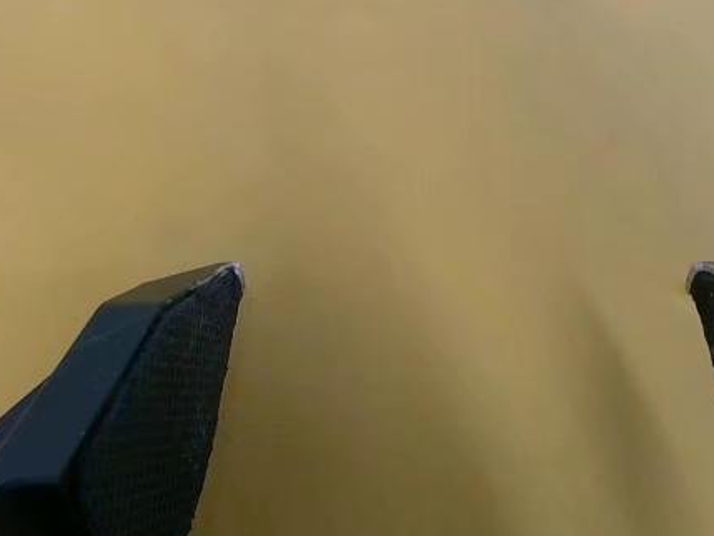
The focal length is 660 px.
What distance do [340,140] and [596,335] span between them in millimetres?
71

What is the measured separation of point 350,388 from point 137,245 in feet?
0.147

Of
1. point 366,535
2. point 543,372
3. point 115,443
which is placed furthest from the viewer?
point 543,372

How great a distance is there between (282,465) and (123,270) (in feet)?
0.140

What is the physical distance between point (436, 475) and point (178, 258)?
58 millimetres

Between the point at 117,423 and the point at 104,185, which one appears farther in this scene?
the point at 104,185

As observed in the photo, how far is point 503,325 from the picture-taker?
0.437 feet

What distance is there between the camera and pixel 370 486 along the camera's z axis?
10.7cm

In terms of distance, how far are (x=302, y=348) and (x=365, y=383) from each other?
0.041ft

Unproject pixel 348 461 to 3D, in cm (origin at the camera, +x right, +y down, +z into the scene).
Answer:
(-0.1, 3.1, 10.8)

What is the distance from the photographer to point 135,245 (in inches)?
4.64

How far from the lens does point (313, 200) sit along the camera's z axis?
0.446ft

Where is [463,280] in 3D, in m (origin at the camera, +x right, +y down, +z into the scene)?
(0.022, 0.003, 0.136)

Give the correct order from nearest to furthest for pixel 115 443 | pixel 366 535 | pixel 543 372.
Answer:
pixel 115 443, pixel 366 535, pixel 543 372

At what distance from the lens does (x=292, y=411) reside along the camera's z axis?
108 mm

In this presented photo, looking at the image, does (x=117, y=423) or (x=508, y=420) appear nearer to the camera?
(x=117, y=423)

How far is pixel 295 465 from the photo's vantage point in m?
0.104

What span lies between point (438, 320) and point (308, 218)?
33 millimetres

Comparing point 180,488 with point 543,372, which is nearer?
point 180,488

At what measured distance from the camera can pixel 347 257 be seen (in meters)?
0.131

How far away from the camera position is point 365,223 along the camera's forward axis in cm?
13.7

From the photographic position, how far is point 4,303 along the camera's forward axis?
10.6 cm

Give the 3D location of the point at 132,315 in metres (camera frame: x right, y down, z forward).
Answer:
(-0.025, 0.005, 0.076)
